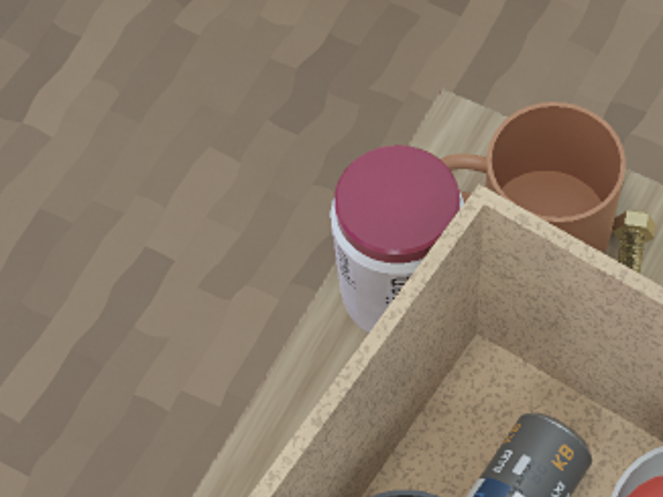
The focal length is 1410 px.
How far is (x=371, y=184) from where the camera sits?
84.6 centimetres

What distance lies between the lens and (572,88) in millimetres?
1853

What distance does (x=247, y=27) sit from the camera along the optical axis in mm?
1931

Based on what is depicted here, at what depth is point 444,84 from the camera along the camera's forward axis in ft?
6.131
